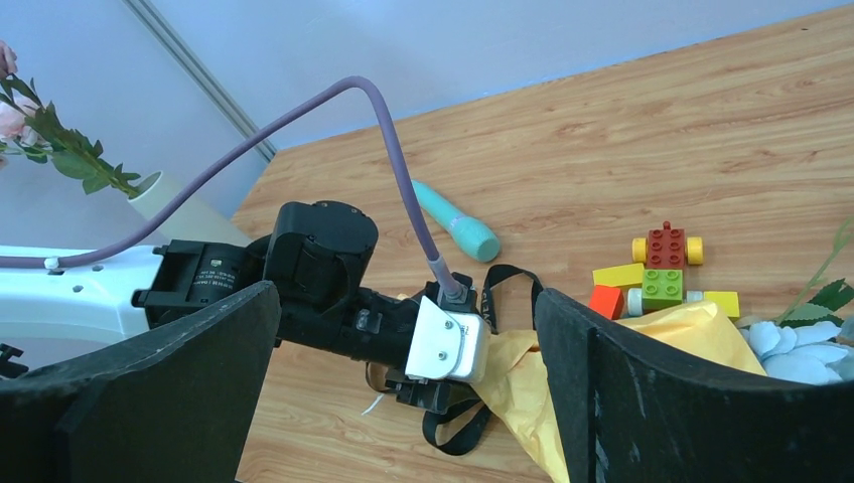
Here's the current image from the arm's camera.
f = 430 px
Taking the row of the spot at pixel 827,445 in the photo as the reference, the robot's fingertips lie above it.
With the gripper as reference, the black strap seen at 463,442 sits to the right.
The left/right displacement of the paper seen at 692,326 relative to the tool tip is 193 millimetres right.
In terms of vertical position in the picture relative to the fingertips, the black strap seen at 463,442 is further down.
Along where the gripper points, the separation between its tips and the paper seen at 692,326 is 63 millimetres.
